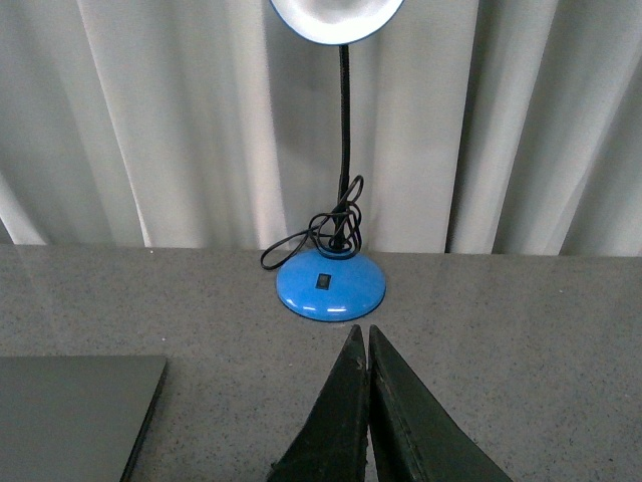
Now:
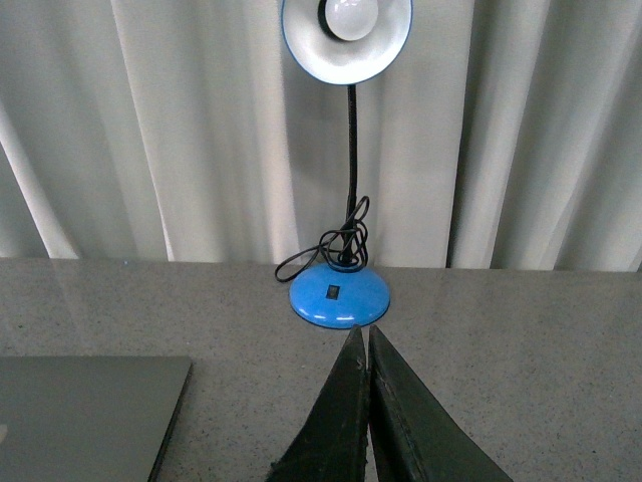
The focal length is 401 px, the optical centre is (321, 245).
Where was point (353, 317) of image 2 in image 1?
[345, 309]
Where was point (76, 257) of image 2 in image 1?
[43, 243]
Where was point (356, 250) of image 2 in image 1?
[349, 235]
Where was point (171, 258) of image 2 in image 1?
[147, 243]
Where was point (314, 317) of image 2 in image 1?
[303, 309]
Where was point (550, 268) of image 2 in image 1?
[555, 253]
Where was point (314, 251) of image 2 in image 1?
[303, 236]
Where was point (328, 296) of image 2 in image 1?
[318, 286]
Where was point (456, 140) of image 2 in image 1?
[460, 113]
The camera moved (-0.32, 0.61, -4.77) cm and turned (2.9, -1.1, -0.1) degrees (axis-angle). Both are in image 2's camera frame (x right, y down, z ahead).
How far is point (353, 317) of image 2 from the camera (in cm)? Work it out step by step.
Match in image 1: (345, 309)
Lens distortion: small
With the camera's turn undone = (345, 309) rotated by (-2.9, 1.1, 0.1) degrees = (353, 330)
Shift in y = 330 - 317 = 13 px
Pixels from centre = 330 - 245 = 85 px
Depth = (focal length · move down - pixels from centre · move ahead) / shift = (401 · 0.61 - 85 · (-4.77)) / 13 = (244.61 - (-405.45)) / 13 = 650.06 / 13 = 50.0 cm
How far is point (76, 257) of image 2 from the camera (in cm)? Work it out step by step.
Match in image 1: (43, 243)
Lens distortion: small
With the camera's turn undone = (43, 243) rotated by (-2.9, 1.1, 0.1) degrees = (54, 263)
Shift in x = 54 - 76 = -22 px
Pixels from centre = 54 - 321 = -267 px
Depth = (focal length · move right - pixels from centre · move ahead) / shift = (401 · (-0.32) - (-267) · (-4.77)) / (-22) = (-128.32 - 1273.59) / (-22) = -1401.91 / (-22) = 63.7 cm
